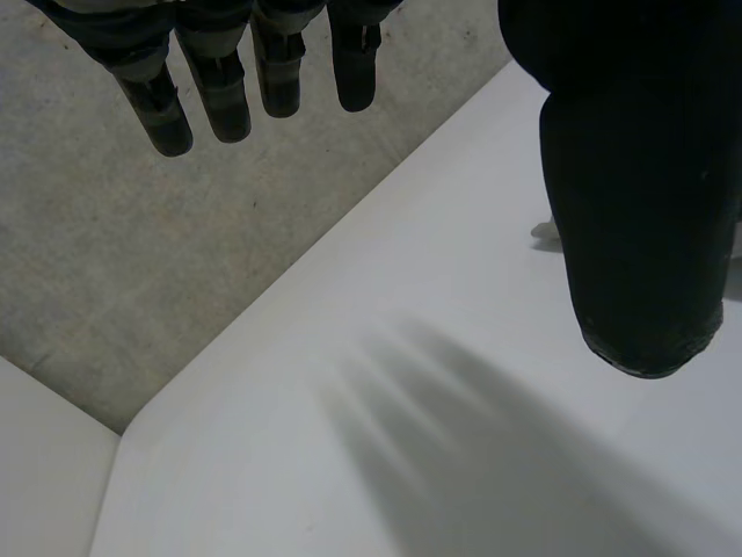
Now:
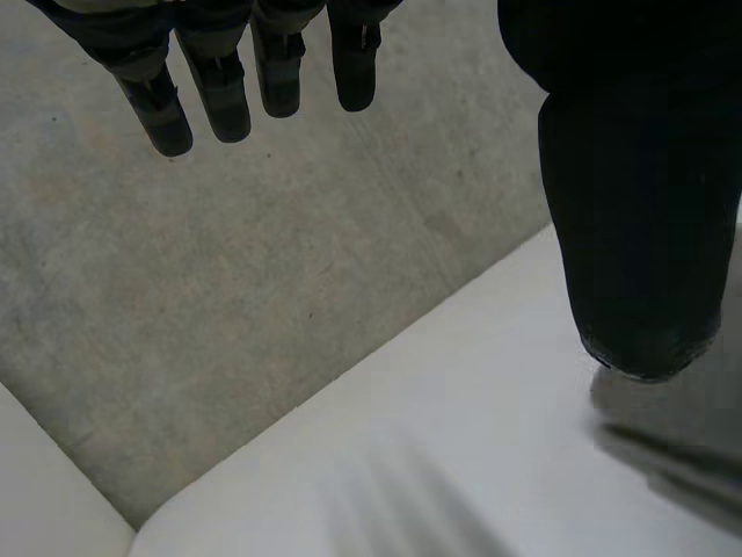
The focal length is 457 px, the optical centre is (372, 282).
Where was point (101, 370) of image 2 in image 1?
[44, 289]
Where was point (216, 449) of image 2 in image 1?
[183, 350]
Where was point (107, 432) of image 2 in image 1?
[67, 349]
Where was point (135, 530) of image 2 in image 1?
[118, 434]
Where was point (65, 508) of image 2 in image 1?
[40, 421]
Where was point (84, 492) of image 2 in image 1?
[57, 406]
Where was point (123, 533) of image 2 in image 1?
[107, 438]
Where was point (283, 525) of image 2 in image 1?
[253, 391]
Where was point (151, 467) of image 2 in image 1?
[121, 376]
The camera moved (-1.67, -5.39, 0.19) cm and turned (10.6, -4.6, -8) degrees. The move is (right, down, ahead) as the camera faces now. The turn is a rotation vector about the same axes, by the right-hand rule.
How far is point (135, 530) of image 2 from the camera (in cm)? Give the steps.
Match in image 1: (118, 434)
Lens distortion: small
With the camera's turn undone = (118, 434) rotated by (-10.6, 4.6, 8) degrees = (123, 489)
Disparity in y = 489 − 530 = -41 px
Pixels from centre = 489 − 282 = 207 px
Depth = (focal length × move down − pixels from centre × move ahead) / disparity = (457 × (-5.39) − 207 × 0.19) / (-41) = (-2463.23 − 39.33) / (-41) = -2502.56 / (-41) = 61.0 cm
